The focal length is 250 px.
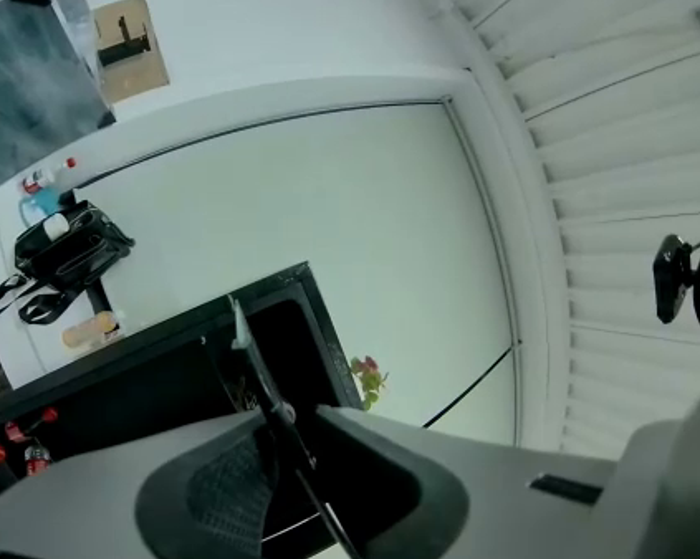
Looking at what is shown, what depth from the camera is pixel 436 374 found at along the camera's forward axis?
1372 mm

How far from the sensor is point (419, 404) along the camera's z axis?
4.320ft

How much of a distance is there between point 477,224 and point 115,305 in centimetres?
195.8

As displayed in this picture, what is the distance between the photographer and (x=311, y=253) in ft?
3.338

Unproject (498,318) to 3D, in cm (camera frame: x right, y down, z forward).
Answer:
(105.2, 26.0, 169.4)

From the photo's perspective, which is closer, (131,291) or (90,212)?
(90,212)

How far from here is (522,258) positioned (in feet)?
5.416

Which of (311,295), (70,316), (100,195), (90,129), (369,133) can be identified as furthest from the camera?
(369,133)

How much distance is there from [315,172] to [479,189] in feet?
3.862

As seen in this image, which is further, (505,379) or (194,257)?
(505,379)

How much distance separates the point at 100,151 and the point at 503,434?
307.7 cm

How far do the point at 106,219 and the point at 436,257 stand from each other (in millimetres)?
1443

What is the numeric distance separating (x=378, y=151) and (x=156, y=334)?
1.274m

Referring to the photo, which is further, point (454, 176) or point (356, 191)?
point (454, 176)

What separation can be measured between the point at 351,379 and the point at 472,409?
1661 mm

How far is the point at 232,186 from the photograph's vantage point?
86.7cm

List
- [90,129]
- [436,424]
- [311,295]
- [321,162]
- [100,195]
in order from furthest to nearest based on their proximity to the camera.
[436,424], [321,162], [100,195], [90,129], [311,295]

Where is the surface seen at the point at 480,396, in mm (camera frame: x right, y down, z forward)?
(931, 783, 1607)

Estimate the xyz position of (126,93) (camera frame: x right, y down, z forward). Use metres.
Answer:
(-0.666, -0.623, 0.485)

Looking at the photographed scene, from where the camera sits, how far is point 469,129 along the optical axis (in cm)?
152.6

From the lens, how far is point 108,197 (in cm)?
63.3

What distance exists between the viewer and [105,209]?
626 millimetres

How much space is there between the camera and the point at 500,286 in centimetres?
170.6
